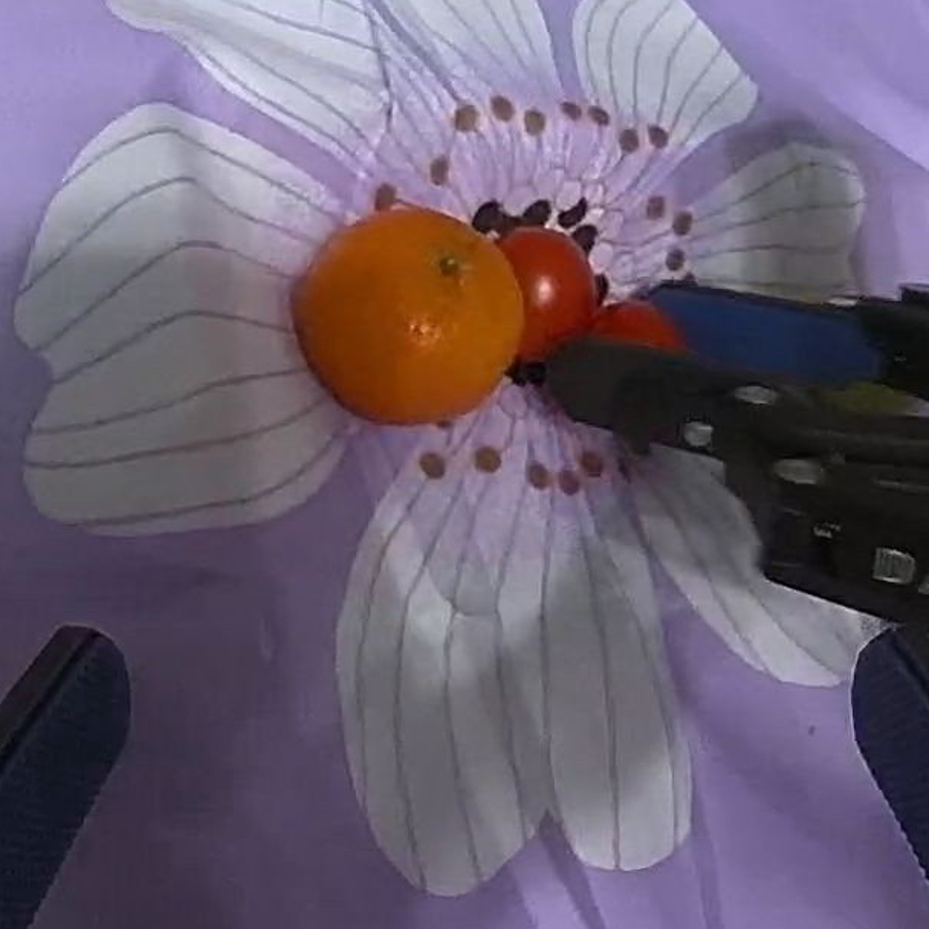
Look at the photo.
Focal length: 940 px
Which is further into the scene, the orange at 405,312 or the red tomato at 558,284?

red tomato

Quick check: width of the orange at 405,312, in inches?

1.6

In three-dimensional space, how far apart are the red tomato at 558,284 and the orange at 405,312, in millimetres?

47

